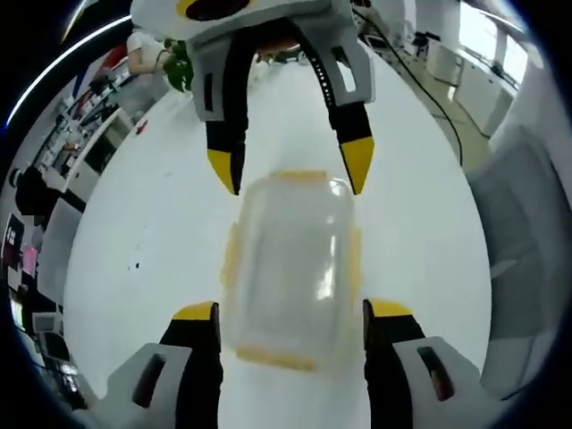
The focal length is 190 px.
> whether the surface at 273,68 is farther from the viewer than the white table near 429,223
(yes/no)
yes
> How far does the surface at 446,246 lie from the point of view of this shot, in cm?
19.1 cm
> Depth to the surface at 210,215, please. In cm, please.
27.5 cm
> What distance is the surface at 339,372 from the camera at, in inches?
6.0 in
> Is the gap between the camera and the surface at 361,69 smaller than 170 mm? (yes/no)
yes
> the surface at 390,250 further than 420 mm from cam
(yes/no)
no
